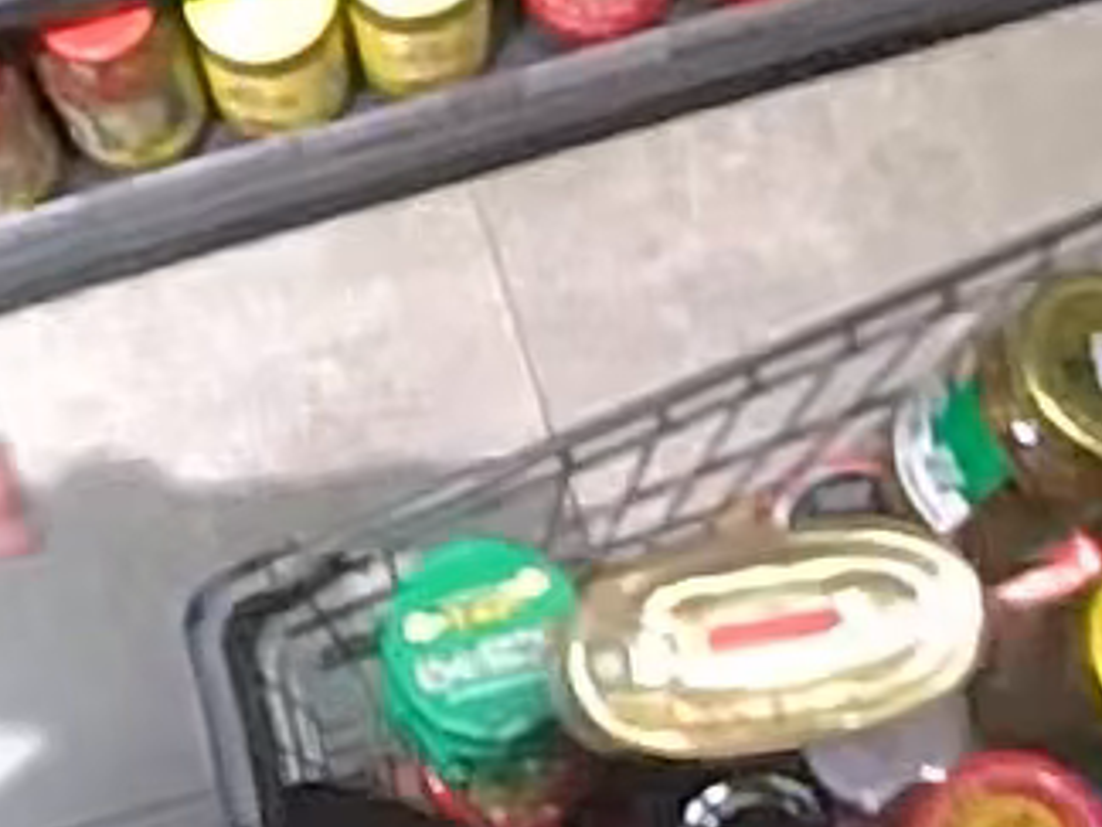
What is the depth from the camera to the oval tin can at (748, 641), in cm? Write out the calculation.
Edge pixels: (560, 671), (987, 609)
Physical span across the line of sight ≈ 14.2 cm
Span in pixels = √((987 − 560)² + (671 − 609)²) = 431 px
Focal length ≈ 2150 px
Depth = focal length × physical span ÷ span in pixels = 2150 × 14.2 ÷ 431 = 70.8 cm
